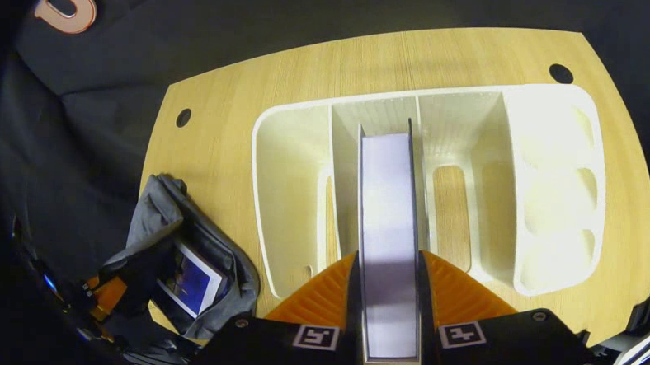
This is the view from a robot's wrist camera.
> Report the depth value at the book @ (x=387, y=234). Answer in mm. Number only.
147
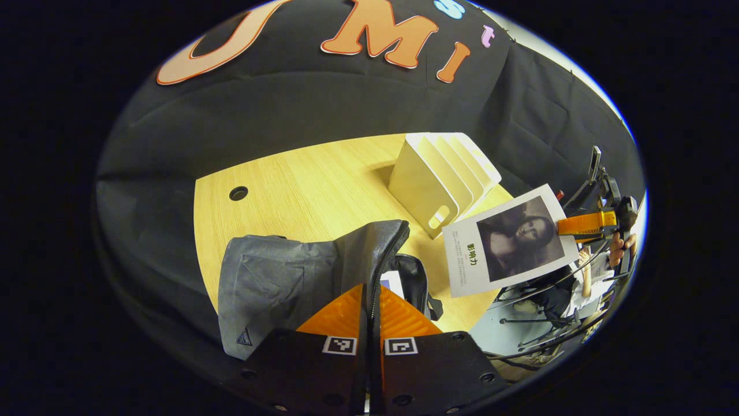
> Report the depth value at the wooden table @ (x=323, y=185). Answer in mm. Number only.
539
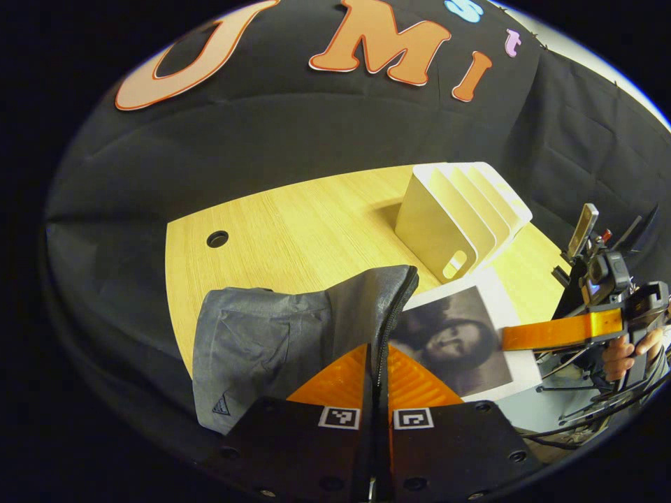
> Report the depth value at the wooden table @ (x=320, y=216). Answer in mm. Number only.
602
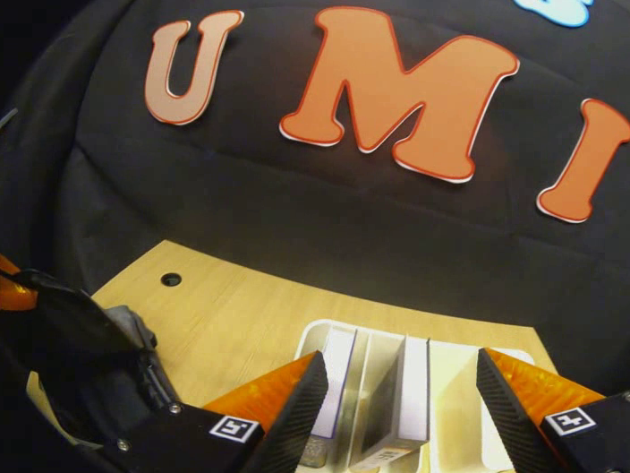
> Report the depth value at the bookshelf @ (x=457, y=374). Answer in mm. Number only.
354
